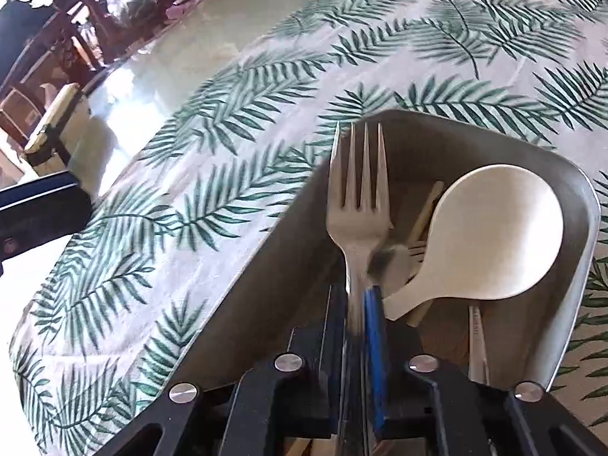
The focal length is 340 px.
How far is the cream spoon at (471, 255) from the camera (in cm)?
14.5
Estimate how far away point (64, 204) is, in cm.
9.4
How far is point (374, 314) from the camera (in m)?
0.10
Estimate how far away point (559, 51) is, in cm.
24.9
